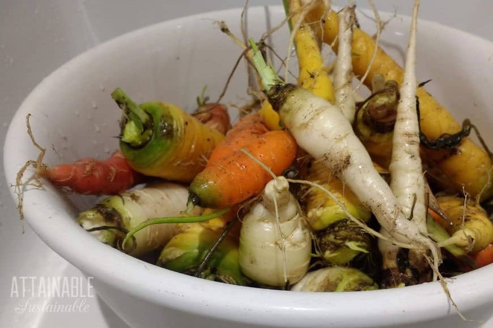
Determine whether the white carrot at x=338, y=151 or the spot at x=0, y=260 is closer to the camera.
white carrot at x=338, y=151
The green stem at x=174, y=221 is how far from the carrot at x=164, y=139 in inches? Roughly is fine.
3
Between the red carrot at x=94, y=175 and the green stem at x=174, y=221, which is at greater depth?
red carrot
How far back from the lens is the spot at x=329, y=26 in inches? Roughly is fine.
18
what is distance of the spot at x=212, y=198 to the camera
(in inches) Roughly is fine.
15
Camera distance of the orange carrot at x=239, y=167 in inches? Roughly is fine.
16
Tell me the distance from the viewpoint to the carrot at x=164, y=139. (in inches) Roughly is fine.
17
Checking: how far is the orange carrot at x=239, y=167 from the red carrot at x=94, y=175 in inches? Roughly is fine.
4
